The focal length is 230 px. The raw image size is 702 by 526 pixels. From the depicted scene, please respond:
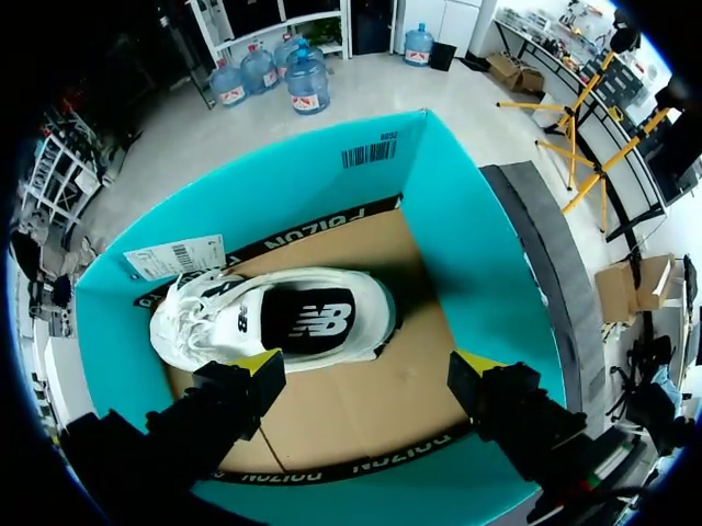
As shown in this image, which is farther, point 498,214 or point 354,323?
point 354,323

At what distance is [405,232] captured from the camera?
0.859ft

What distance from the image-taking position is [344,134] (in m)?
0.128

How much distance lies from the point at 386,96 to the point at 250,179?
1.761 m

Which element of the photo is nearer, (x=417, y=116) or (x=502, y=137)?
(x=417, y=116)

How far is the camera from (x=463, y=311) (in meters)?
0.194

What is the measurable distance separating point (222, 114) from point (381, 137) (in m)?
2.121

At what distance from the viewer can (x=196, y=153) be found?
1.228 metres

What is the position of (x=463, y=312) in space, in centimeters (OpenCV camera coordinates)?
(8.7, 3.9, 19.4)

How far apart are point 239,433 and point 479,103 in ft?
7.335

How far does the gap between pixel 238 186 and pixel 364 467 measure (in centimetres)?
29.7

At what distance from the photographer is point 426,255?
241 millimetres

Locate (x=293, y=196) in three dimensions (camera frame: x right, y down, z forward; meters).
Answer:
(-0.060, -0.059, 0.173)

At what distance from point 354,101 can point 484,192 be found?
1.709 m

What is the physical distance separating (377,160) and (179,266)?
22.7 cm

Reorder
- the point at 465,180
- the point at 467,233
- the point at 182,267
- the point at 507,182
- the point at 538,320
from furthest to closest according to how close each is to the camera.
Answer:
the point at 507,182
the point at 182,267
the point at 467,233
the point at 465,180
the point at 538,320

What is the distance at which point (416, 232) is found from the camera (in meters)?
0.245

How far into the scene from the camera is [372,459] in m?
0.199

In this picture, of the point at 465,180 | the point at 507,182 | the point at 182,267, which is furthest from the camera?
the point at 507,182

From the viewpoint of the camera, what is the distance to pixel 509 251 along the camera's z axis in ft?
0.365

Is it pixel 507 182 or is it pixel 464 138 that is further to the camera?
pixel 464 138

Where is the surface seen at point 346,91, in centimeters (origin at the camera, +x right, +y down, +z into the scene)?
(-16.6, -137.0, 137.6)

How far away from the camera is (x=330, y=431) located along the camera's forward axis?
209mm
